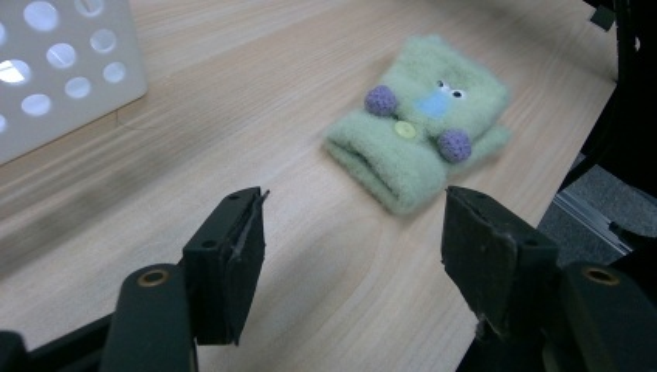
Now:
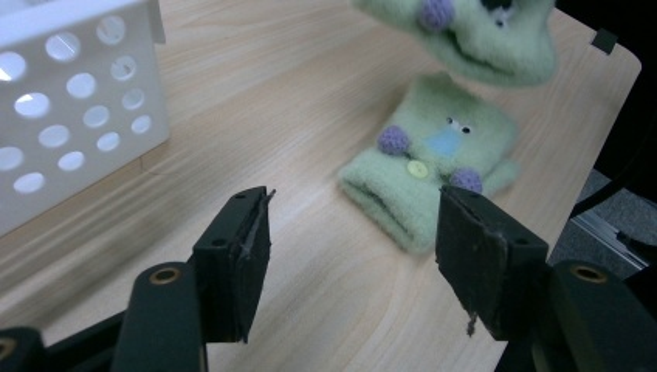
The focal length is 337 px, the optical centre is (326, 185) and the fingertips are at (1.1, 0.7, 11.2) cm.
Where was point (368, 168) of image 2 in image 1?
[353, 127]
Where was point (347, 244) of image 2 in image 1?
[330, 204]
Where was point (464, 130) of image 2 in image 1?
[454, 95]
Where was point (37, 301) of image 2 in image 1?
[1, 249]
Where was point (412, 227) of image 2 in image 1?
[398, 185]
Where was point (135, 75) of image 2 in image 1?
[104, 12]
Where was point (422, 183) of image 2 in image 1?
[409, 144]
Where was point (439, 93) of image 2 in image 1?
[430, 55]
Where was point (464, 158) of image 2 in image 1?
[453, 120]
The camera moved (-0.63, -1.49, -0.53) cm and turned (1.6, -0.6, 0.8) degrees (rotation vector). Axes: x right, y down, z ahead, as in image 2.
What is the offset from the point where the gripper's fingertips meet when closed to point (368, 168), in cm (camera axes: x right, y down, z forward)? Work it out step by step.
In image 1: (353, 127)
Lens distortion: small
Without the rotation = (353, 127) rotated by (-1.6, 0.6, -0.8) degrees = (356, 136)
Parallax in y = 136 − 168 = -32 px
Pixels from centre = 136 − 185 = -49 px
Depth = (focal length × move down − pixels from centre × move ahead) / parallax = (337 × (-1.49) − (-49) × (-0.53)) / (-32) = (-502.13 − 25.97) / (-32) = -528.1 / (-32) = 16.5 cm
Right of the camera = (x − centre x) × depth / focal length = (368 − 326) × 16.5 / 337 = 2.1 cm
Down from the camera = (y − centre y) × depth / focal length = (168 − 185) × 16.5 / 337 = -0.8 cm
From the fingertips = (right, down, depth) − fingertips = (2.1, -0.8, 16.5) − (1.1, 0.7, 11.2) = (1.0, -1.5, 5.3) cm
Between the fingers? no
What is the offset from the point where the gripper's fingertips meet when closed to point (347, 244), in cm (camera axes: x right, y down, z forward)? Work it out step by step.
In image 1: (330, 204)
Lens distortion: small
Without the rotation = (330, 204) rotated by (-1.6, 0.6, -0.8) degrees = (334, 213)
Parallax in y = 213 − 244 = -31 px
Pixels from centre = 213 − 185 = 28 px
Depth = (focal length × move down − pixels from centre × move ahead) / parallax = (337 × (-1.49) − 28 × (-0.53)) / (-31) = (-502.13 − (-14.84)) / (-31) = -487.29 / (-31) = 15.7 cm
Right of the camera = (x − centre x) × depth / focal length = (347 − 326) × 15.7 / 337 = 1.0 cm
Down from the camera = (y − centre y) × depth / focal length = (244 − 185) × 15.7 / 337 = 2.7 cm
From the fingertips = (right, down, depth) − fingertips = (1.0, 2.7, 15.7) − (1.1, 0.7, 11.2) = (-0.1, 2.0, 4.5) cm
Between the fingers? no
